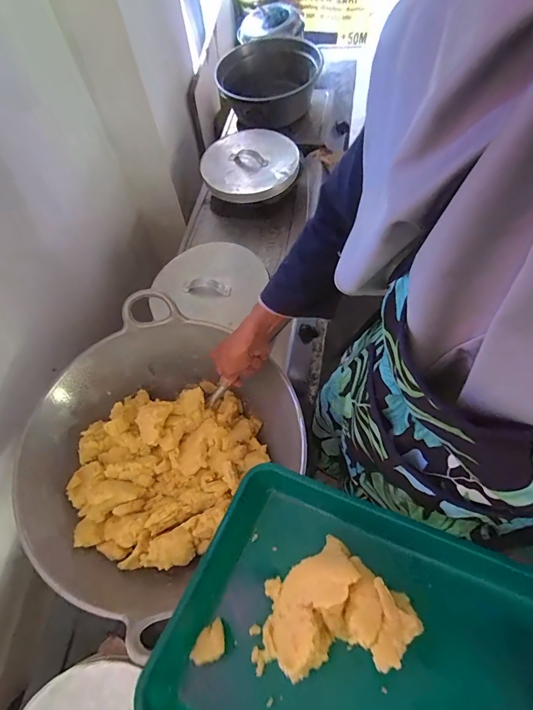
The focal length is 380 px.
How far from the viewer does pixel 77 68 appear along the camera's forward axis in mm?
931

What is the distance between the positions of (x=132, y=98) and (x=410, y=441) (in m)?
1.254

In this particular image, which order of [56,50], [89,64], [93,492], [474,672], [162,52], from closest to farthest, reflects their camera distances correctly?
[474,672] < [93,492] < [56,50] < [89,64] < [162,52]

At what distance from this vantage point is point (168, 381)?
73.2 centimetres

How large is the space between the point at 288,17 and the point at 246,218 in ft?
2.707

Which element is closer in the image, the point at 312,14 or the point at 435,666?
the point at 435,666

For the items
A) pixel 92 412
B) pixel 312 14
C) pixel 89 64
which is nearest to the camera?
pixel 92 412

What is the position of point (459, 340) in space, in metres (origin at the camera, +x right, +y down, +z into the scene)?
(0.117, -0.009, 0.228)

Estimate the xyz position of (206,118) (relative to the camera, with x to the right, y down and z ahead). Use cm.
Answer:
(-28.2, -111.7, 177.2)

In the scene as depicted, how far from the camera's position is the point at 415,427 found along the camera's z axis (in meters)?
0.380

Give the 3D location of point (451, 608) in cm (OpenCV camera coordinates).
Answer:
(19.3, 26.5, 39.1)

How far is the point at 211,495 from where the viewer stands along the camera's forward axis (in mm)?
593

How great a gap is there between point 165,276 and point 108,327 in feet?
0.909

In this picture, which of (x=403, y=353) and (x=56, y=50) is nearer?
(x=403, y=353)

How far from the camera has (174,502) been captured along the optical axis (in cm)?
58.6

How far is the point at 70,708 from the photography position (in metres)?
0.493

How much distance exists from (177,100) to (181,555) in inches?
55.13

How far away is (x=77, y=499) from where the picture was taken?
607 mm

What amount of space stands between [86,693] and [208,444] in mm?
357

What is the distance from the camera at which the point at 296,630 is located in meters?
0.357

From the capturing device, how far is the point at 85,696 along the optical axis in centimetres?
49.9

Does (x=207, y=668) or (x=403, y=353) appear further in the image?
(x=207, y=668)

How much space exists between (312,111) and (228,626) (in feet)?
4.157
